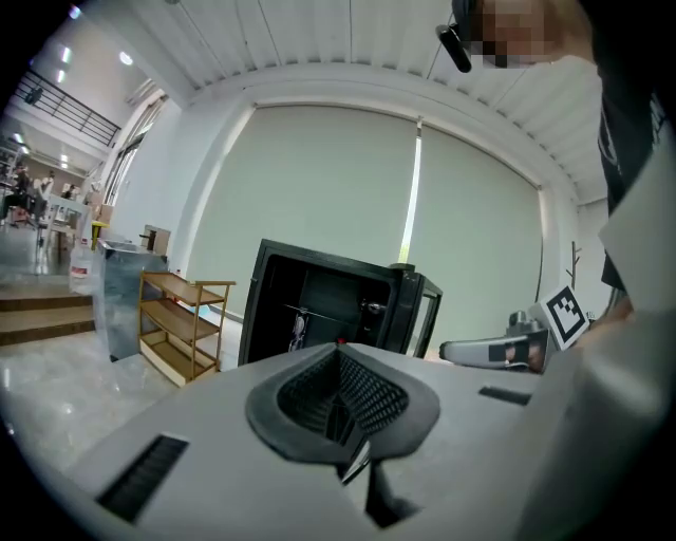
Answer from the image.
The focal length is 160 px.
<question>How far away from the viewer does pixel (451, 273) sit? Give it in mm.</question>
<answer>1074mm.</answer>
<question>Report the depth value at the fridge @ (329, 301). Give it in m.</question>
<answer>0.690m.</answer>
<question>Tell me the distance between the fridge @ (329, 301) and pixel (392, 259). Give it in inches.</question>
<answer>25.1in.</answer>
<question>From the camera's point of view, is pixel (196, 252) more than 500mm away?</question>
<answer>Yes.</answer>
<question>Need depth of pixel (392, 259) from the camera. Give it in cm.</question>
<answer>110.6cm.</answer>
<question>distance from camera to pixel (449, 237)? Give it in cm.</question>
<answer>108.7cm.</answer>
